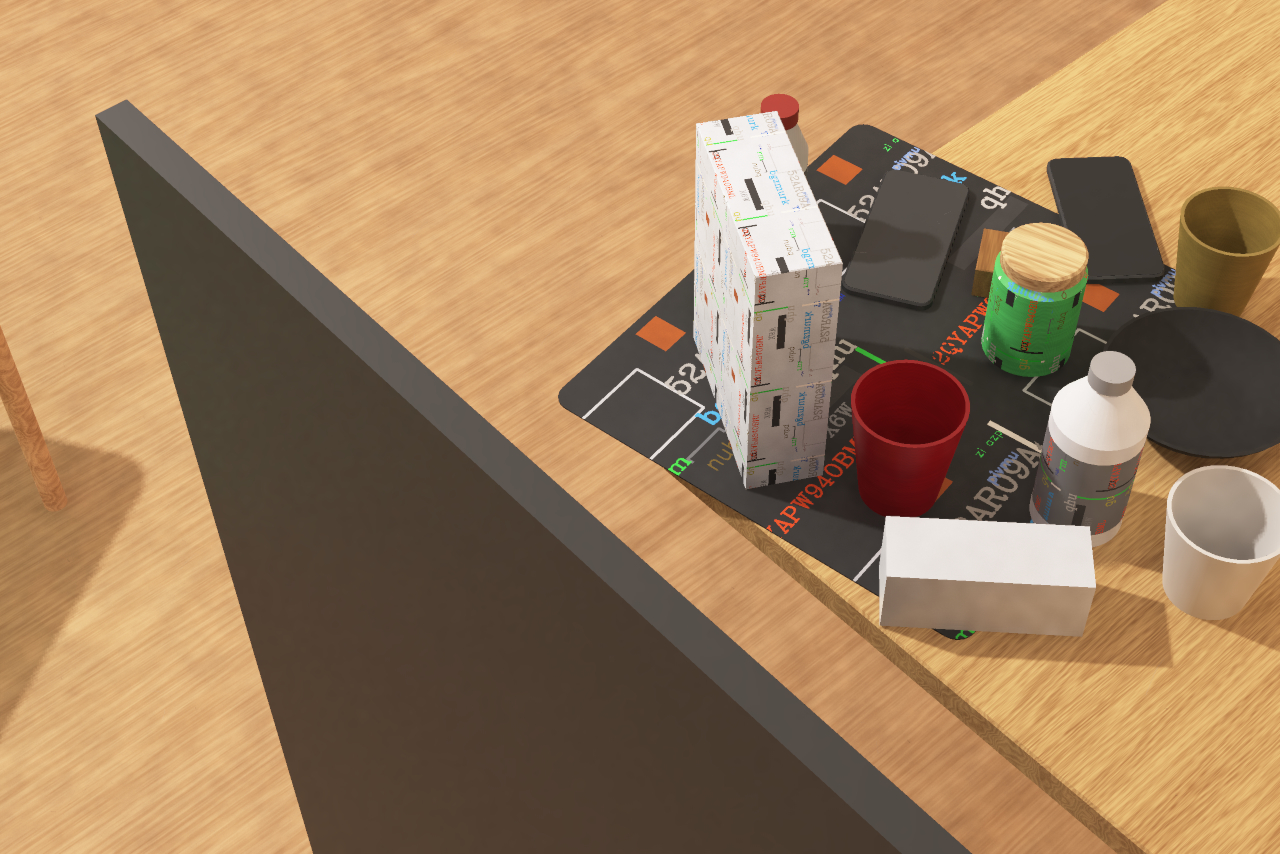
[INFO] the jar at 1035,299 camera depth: 4.6 feet
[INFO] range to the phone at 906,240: 5.1 feet
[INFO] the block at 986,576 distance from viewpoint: 4.2 feet
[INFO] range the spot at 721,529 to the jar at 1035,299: 3.0 feet
